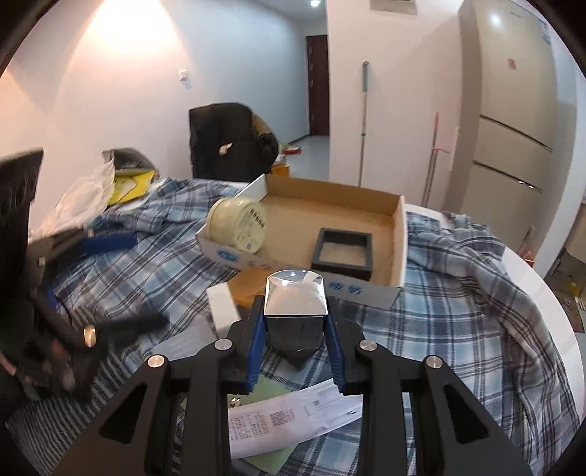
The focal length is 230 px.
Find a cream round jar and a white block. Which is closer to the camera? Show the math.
Cream round jar: at (240, 229), depth ≈ 24.6 cm
White block: at (222, 311), depth ≈ 16.9 cm
Compare the depths: 16.9 < 24.6
Closer to the camera: white block
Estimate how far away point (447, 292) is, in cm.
22.0
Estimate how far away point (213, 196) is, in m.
0.39
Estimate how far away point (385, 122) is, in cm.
128.3
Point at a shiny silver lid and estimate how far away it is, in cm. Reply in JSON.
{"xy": [295, 306], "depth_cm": 10.7}
